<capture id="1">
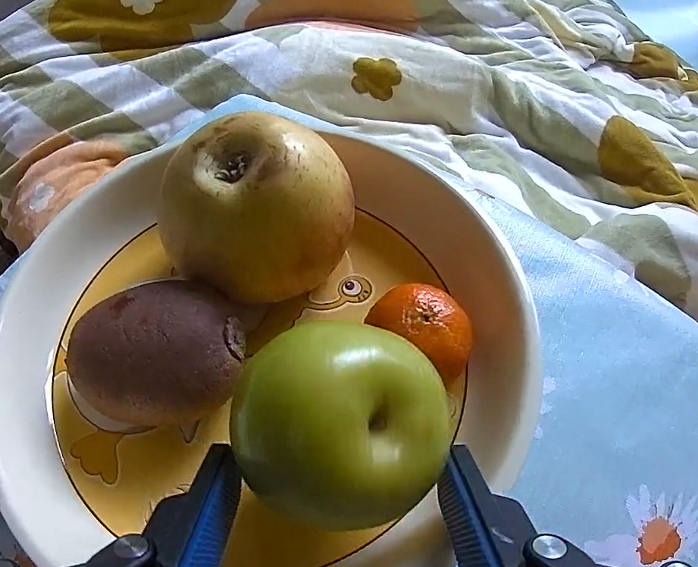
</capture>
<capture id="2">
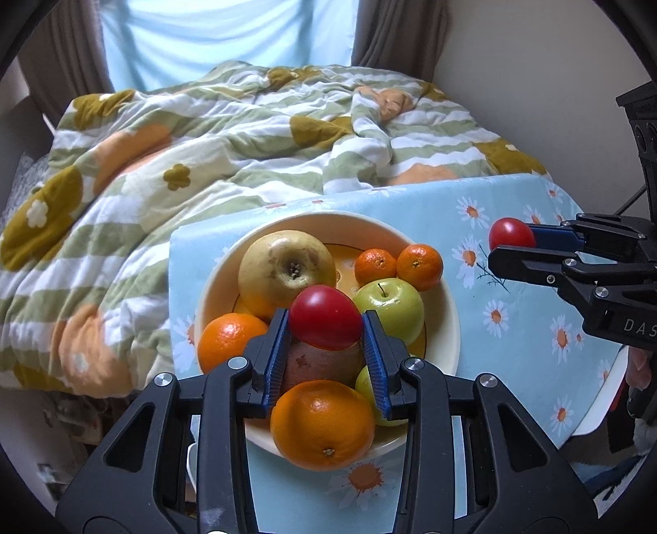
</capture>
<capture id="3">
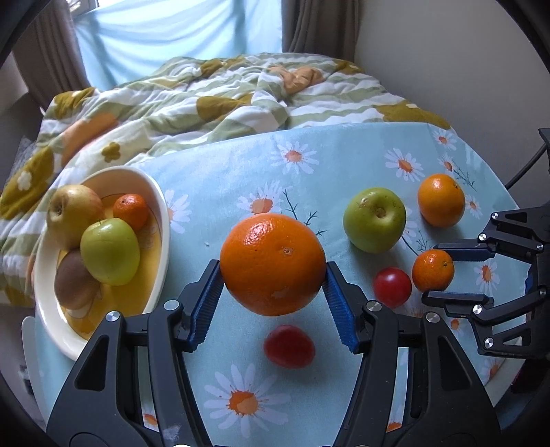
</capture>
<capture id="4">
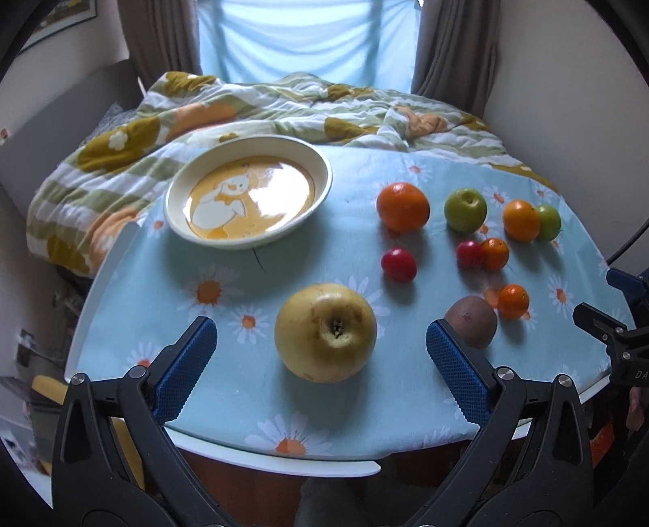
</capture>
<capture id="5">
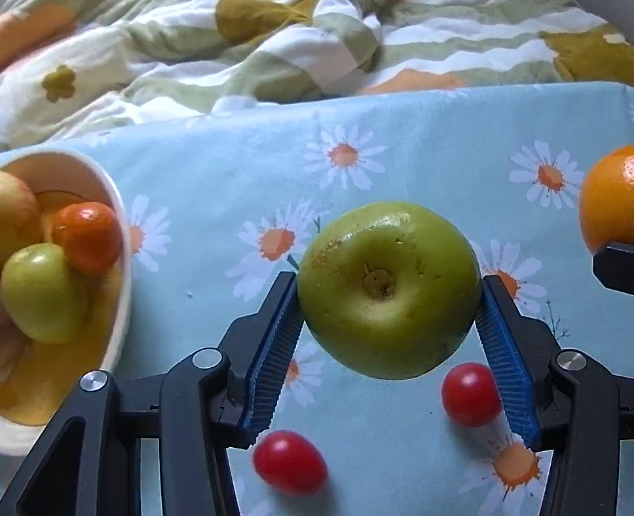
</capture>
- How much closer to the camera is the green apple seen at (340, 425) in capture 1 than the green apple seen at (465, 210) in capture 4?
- 5.6 inches
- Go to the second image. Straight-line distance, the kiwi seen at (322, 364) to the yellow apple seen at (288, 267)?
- 2.6 inches
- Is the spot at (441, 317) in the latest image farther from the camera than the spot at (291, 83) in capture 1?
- no
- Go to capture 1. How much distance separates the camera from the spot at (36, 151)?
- 21.8 inches
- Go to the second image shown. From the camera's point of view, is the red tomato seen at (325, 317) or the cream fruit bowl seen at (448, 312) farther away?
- the cream fruit bowl
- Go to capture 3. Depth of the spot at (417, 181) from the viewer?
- 8.6 inches
